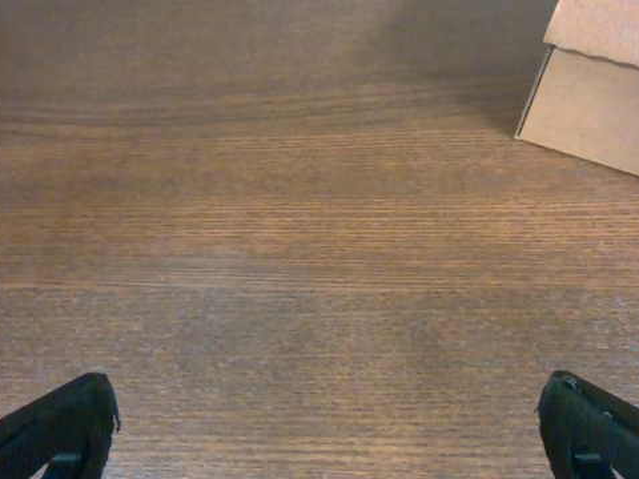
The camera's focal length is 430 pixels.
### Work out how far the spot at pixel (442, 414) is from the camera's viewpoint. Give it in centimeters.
16.9 centimeters

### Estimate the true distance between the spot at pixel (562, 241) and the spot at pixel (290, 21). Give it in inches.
8.9 inches

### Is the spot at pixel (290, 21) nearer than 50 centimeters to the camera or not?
yes

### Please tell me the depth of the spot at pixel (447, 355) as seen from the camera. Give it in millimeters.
179 millimeters

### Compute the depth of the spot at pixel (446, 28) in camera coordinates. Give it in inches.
10.8 inches

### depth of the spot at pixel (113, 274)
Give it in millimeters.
220 millimeters

